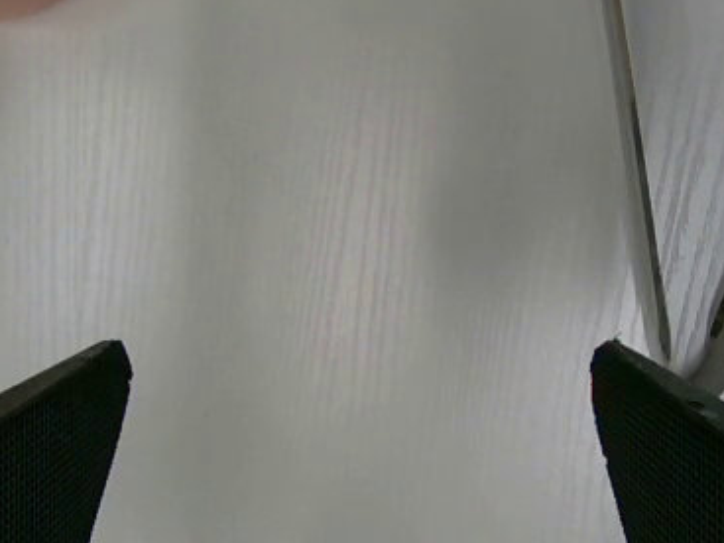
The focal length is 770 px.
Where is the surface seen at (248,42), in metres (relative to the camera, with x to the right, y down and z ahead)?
(-0.040, -0.082, 0.272)

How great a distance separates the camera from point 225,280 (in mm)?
293

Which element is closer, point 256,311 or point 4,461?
point 4,461

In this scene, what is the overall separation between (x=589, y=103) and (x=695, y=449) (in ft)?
0.547

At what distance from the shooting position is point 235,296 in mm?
293

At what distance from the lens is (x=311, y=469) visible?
11.82 inches

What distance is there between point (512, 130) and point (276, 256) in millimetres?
97

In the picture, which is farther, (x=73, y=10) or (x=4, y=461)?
(x=73, y=10)

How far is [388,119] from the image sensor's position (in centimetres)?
26.6

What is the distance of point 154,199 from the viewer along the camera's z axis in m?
0.294

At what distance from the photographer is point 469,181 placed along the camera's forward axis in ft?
0.863

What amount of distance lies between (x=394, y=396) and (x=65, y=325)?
13.7 cm

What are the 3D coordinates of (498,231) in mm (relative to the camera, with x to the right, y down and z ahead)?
(47, -14, 264)

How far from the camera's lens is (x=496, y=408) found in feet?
0.908

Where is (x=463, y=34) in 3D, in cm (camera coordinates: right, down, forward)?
(3.4, -7.9, 25.4)

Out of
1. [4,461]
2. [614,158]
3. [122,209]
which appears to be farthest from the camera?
[122,209]

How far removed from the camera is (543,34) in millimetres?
248

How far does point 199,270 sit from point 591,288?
14.4 cm

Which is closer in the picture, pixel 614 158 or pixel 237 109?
pixel 614 158

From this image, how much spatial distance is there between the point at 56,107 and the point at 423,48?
14.4 cm

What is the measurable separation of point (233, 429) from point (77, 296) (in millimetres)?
82

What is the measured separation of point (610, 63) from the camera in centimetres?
24.4

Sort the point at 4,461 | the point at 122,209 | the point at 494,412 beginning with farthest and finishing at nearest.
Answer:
the point at 122,209 → the point at 494,412 → the point at 4,461
